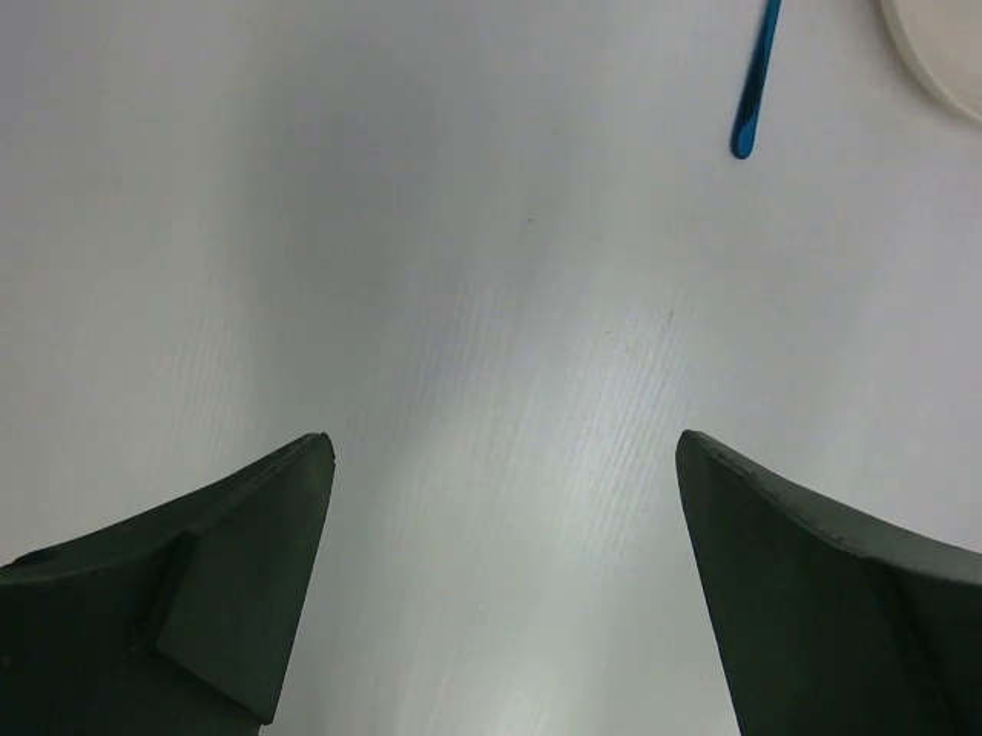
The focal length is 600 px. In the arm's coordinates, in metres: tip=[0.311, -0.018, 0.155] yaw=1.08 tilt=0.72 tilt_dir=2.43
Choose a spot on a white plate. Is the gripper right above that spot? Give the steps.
White plate: at (936, 31)
Spot straight below the gripper: (452, 360)
Gap right in the picture ≈ 0.234 m
Gap up in the picture ≈ 0.152 m
Picture right, in the arm's axes = (cos(yaw), sin(yaw)) = (cos(1.08), sin(1.08)) = (0.471, 0.882)
Picture up, in the arm's axes = (-sin(yaw), cos(yaw)) = (-0.882, 0.471)
Move = gap right * picture right + gap up * picture up = 0.234 * (0.471, 0.882) + 0.152 * (-0.882, 0.471) = (-0.024, 0.278) m
New position = tip + move = (0.311, -0.018) + (-0.024, 0.278) = (0.287, 0.260) m
Distance to move = sqrt((-0.024)^2 + 0.278^2) = 0.279 m
Lined up (within 0.02 m)? 0.279 >= 0.02, so no
